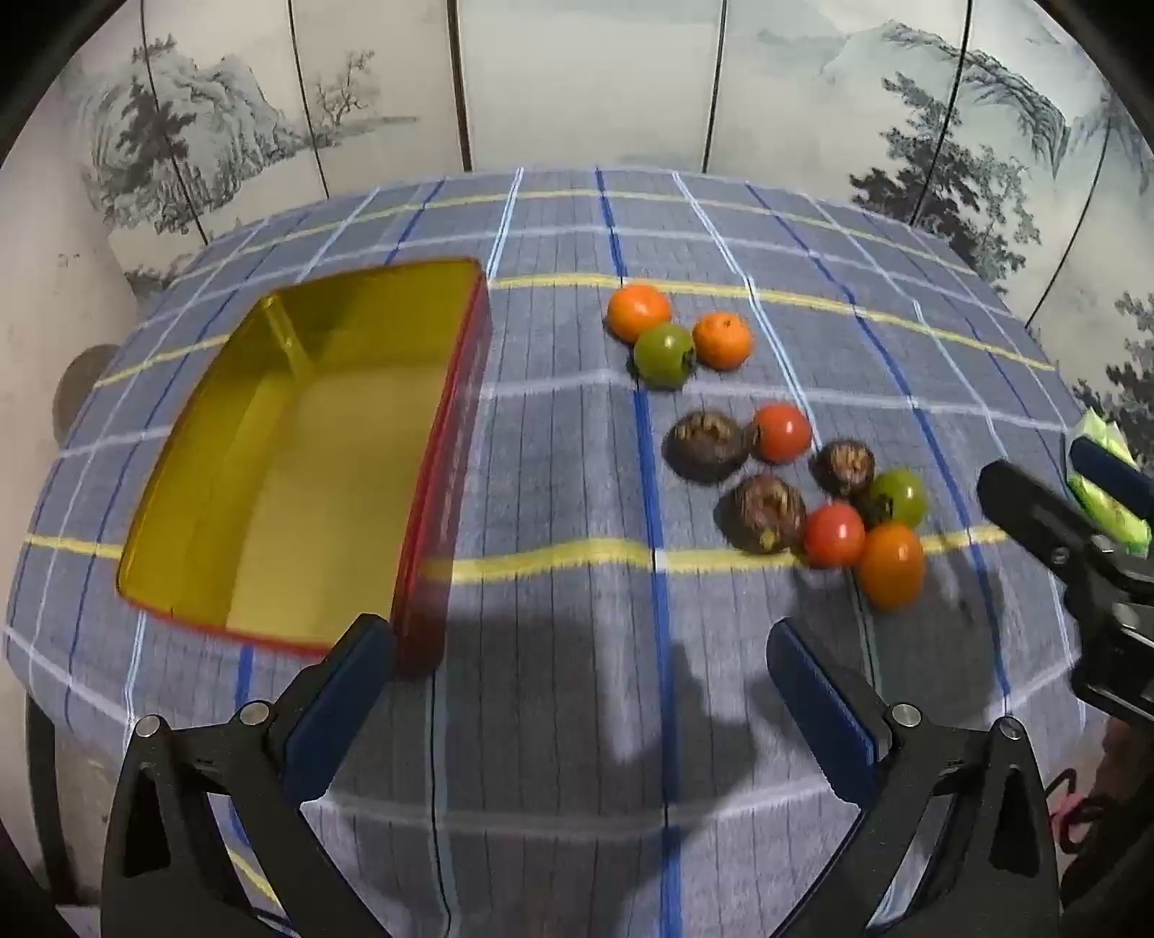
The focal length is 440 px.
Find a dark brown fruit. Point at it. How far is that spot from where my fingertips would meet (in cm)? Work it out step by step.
Where the fingertips would meet: pixel (577, 603), depth ≈ 13.1 cm
Dark brown fruit: pixel (707, 444), depth ≈ 20.1 cm
Forward = object depth - fingertip depth = 20.1 - 13.1 = 7.0 cm
Right of the fingertips ≈ 6.0 cm
Down from the fingertips ≈ -5.5 cm
Straight-line distance = √(forward² + right² + down²) = √(7.0² + 6.0² + (-5.5)²) = 10.7 cm
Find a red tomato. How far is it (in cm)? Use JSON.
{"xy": [835, 532], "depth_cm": 17.2}
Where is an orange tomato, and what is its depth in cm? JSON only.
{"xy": [891, 568], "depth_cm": 16.0}
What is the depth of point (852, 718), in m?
0.062
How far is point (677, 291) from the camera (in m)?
0.308
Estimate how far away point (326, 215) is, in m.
0.440
